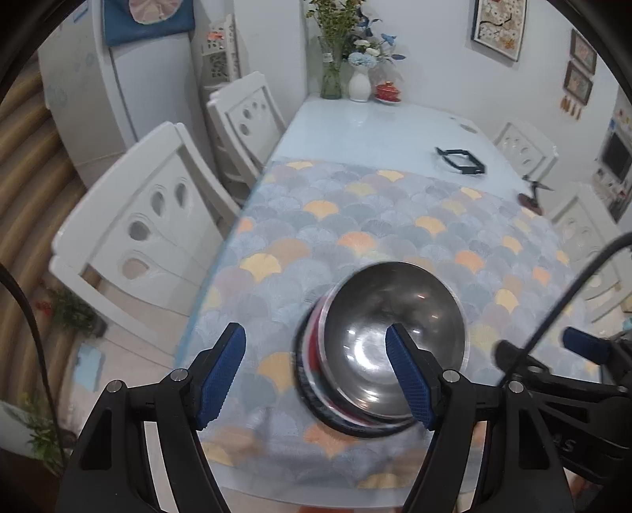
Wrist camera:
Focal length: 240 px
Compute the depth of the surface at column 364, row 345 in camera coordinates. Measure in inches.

7.1 inches from the camera.

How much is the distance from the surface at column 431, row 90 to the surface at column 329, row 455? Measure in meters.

Roughly 1.250 meters.

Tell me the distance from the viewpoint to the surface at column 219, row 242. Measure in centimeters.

About 50.2 centimeters from the camera.

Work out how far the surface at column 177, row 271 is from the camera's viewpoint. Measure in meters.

Estimated at 0.391 meters.

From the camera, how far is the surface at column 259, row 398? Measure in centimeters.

About 22.9 centimeters.

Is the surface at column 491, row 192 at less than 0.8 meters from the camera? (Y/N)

Y

